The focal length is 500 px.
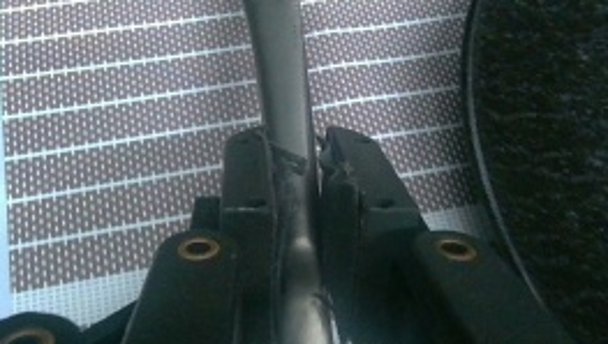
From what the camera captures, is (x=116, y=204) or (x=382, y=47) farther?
(x=382, y=47)

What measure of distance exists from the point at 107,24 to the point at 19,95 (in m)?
0.035

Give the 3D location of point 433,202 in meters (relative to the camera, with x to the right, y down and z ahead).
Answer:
(0.036, 0.008, 0.149)

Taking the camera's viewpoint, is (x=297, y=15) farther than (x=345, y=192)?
Yes

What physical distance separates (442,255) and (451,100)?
0.321 feet

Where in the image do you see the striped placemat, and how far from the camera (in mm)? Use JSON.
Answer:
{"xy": [116, 109], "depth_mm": 144}

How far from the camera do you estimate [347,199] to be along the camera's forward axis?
87 millimetres

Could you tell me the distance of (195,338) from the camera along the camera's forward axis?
5.6 cm

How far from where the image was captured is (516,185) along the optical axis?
132 mm

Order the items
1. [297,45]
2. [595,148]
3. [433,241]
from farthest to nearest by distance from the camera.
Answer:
1. [595,148]
2. [297,45]
3. [433,241]

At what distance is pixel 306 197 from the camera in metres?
0.098

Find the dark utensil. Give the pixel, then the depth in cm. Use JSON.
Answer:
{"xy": [276, 75], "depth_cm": 11.4}

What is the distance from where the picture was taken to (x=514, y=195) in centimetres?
13.0

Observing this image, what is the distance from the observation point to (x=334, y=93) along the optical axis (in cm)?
15.6

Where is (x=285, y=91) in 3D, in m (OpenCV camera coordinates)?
(-0.004, -0.018, 0.112)

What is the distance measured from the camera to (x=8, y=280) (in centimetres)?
12.3

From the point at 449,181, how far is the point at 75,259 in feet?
0.352

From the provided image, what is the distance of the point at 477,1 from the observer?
145mm

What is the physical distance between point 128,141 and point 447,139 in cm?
9.5
